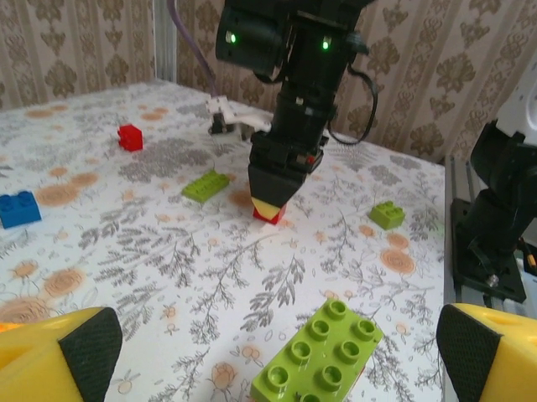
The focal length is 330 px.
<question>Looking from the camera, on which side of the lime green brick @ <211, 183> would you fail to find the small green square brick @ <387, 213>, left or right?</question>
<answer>Left</answer>
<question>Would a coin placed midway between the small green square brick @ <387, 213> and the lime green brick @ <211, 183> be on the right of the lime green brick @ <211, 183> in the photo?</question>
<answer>Yes</answer>
